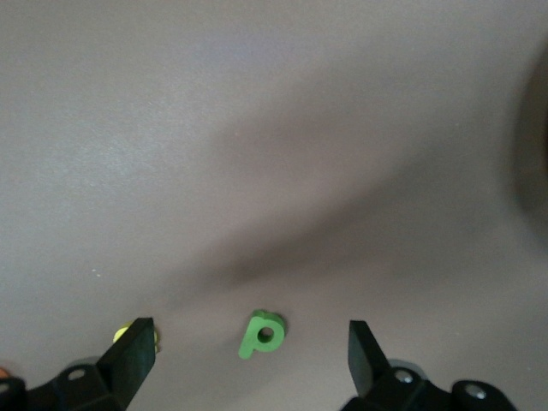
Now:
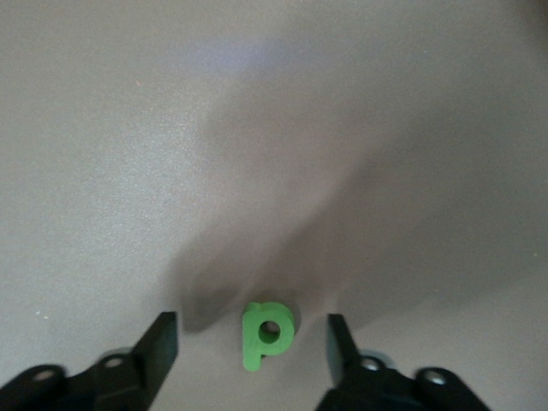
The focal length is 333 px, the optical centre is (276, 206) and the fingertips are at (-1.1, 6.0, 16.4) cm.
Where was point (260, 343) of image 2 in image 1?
[256, 341]
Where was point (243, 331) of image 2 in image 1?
[247, 330]
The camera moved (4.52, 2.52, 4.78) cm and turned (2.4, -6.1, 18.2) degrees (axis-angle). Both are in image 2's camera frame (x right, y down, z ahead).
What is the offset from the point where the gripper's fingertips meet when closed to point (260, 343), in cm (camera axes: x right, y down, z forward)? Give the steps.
Match in image 1: (256, 341)
Lens distortion: small
Corrected for the turn = (256, 341) rotated by (-2.4, 6.1, -18.2) degrees = (337, 352)
Shift in x = 337 − 260 = 77 px
Pixels from centre = 337 − 276 = 61 px
Depth = (focal length × move right − pixels from centre × move ahead) ÷ shift = (333 × 4.52 − 61 × 4.78) ÷ 77 = (1505.16 − 291.58) ÷ 77 = 1213.58 ÷ 77 = 15.8 cm
Right of the camera = (x − centre x) × depth ÷ focal length = (260 − 276) × 15.8 ÷ 333 = -0.8 cm
Down from the camera = (y − centre y) × depth ÷ focal length = (343 − 206) × 15.8 ÷ 333 = 6.5 cm
From the fingertips = (right, down, depth) − fingertips = (-0.8, 6.5, 15.8) − (-1.1, 6.0, 16.4) = (0.3, 0.5, -0.6) cm
If I closed now, would that point be between the fingertips? yes
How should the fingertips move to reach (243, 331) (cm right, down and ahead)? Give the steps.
Match in image 1: (247, 330)
Lens distortion: small
Corrected for the turn = (247, 330) rotated by (-2.4, 6.1, -18.2) degrees = (325, 344)
Shift in x = 325 − 243 = 82 px
Pixels from centre = 325 − 276 = 49 px
Depth = (focal length × move right − pixels from centre × move ahead) ÷ shift = (333 × 4.52 − 49 × 4.78) ÷ 82 = (1505.16 − 234.22) ÷ 82 = 1270.94 ÷ 82 = 15.5 cm
Right of the camera = (x − centre x) × depth ÷ focal length = (243 − 276) × 15.5 ÷ 333 = -1.5 cm
Down from the camera = (y − centre y) × depth ÷ focal length = (331 − 206) × 15.5 ÷ 333 = 5.8 cm
From the fingertips = (right, down, depth) − fingertips = (-1.5, 5.8, 15.5) − (-1.1, 6.0, 16.4) = (-0.4, -0.2, -0.9) cm
If I closed now, would that point be between the fingertips? yes
